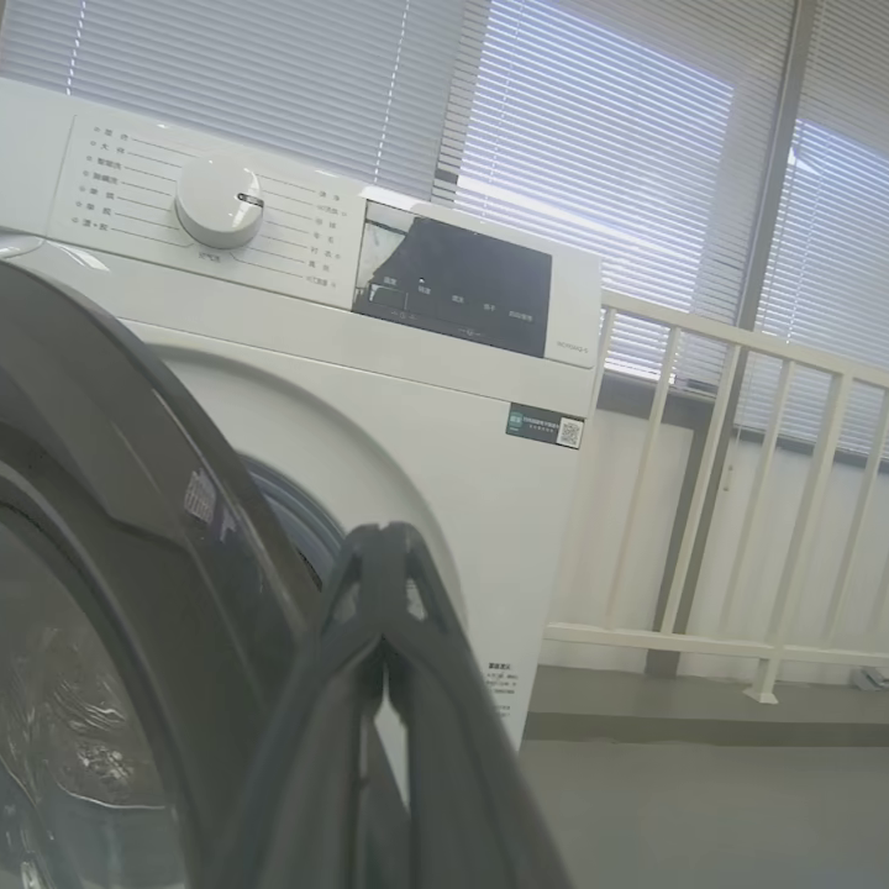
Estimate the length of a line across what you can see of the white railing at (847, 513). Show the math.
Real size ≈ 74.0 cm
Opposite edges: (807, 661), (886, 373)
Size in pixels = √((886 − 807)² + (661 − 373)²) = 299 px
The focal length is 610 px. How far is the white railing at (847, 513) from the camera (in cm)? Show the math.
Distance = focal length × real size ÷ size in pixels = 610 × 74.0 ÷ 299 = 151.0 cm
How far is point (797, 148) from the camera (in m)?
1.56
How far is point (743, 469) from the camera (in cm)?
144.1
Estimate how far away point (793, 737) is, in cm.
143.8
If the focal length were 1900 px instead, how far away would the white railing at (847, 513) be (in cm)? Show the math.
Distance = focal length × real size ÷ size in pixels = 1900 × 74.0 ÷ 299 = 470.2 cm
